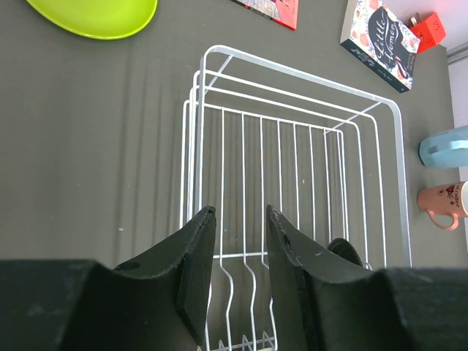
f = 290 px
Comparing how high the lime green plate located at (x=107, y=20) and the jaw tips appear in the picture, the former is higher.
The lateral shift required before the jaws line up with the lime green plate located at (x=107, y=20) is 15.5 centimetres to the left.
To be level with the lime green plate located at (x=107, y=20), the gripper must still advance 26.8 centimetres.
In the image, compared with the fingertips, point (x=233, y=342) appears lower.
